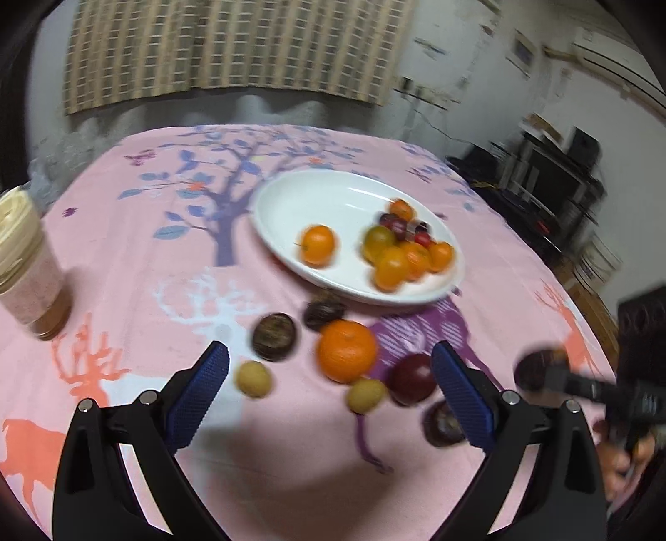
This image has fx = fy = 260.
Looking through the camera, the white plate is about 359 millimetres away.
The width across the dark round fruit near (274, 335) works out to 31 millimetres.
